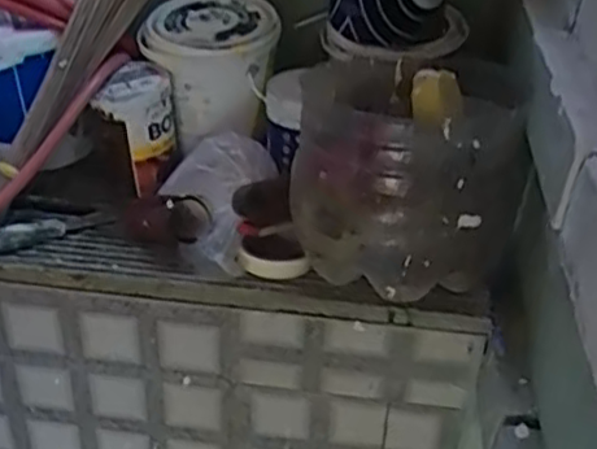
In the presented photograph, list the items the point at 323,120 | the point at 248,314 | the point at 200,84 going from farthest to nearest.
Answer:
the point at 200,84 > the point at 248,314 > the point at 323,120

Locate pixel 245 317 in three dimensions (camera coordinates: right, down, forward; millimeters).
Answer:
(-60, 105, 889)

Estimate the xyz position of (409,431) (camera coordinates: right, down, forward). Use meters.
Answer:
(0.135, 0.253, 0.960)

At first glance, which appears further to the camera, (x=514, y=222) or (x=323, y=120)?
(x=514, y=222)

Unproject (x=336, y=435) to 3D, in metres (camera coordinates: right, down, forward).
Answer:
(0.048, 0.264, 0.977)

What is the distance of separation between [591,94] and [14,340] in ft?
2.272

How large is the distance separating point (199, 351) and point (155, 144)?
0.266 metres

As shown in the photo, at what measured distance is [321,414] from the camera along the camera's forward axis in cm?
95.9

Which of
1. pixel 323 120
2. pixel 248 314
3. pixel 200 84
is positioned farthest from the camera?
pixel 200 84

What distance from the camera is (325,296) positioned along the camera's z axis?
2.912ft

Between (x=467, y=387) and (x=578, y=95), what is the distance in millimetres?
361

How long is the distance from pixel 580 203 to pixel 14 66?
0.707 meters

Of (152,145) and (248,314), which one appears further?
(152,145)

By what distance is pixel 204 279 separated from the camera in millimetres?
896

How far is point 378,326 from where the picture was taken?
34.82 inches

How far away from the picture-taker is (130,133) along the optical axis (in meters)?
0.979

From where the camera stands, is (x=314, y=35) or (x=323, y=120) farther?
(x=314, y=35)

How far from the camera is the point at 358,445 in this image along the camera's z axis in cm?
98.5

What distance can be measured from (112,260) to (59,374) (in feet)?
0.571

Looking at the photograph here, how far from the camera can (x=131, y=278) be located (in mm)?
897

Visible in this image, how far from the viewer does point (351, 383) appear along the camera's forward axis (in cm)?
93.0

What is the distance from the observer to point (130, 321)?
36.10 inches

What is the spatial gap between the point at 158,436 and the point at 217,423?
0.087 meters
